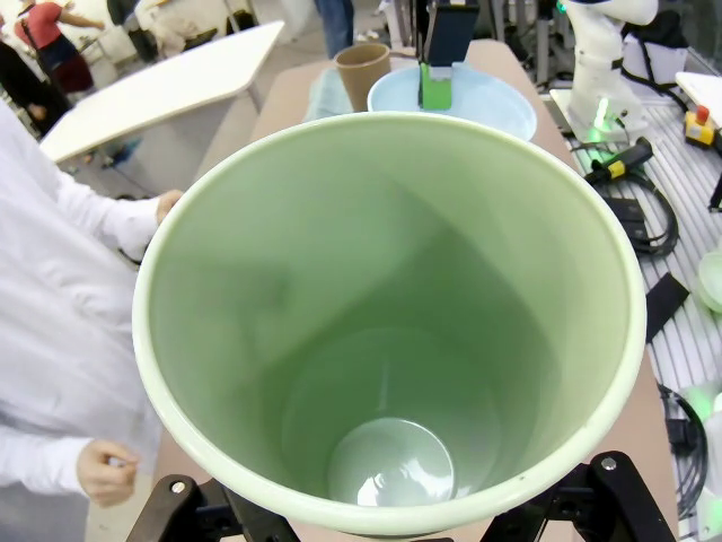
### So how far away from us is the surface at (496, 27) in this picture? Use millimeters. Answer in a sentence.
The surface at (496, 27) sits 2196 mm from the camera.

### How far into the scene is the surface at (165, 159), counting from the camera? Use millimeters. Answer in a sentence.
The camera is separated from the surface at (165, 159) by 2425 mm.

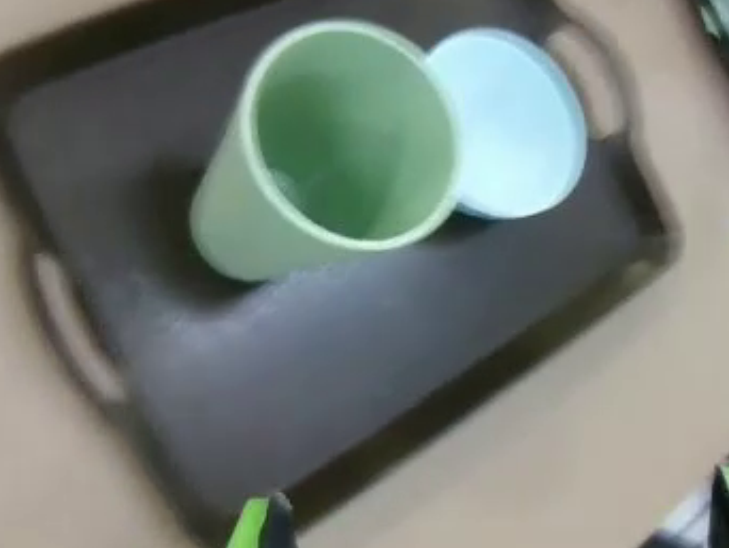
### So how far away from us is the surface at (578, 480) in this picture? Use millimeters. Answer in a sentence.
The surface at (578, 480) sits 485 mm from the camera.

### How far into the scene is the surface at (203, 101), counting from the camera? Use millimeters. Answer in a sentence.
The camera is separated from the surface at (203, 101) by 419 mm.

